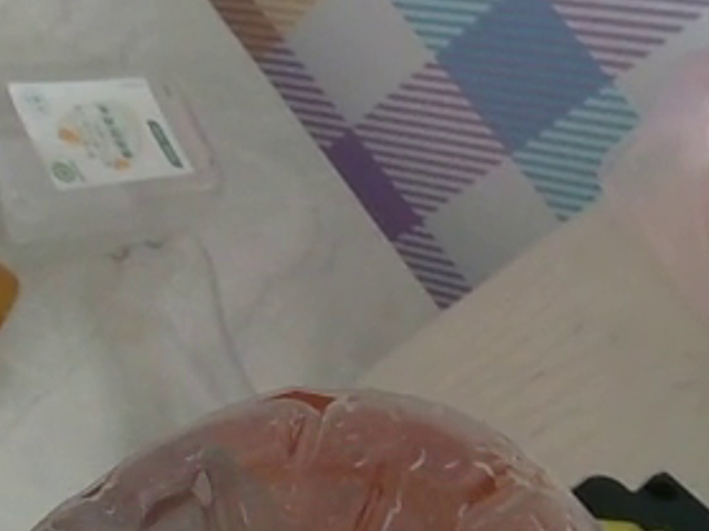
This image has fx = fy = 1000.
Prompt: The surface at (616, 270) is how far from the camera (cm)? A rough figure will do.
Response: 41 cm

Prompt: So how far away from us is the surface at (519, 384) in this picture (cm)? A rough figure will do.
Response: 44 cm

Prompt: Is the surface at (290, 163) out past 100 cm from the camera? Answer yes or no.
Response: No

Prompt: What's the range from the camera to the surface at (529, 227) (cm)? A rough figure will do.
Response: 72 cm

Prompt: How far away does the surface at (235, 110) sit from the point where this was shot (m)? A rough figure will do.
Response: 0.65 m

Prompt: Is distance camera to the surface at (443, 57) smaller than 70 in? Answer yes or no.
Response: Yes

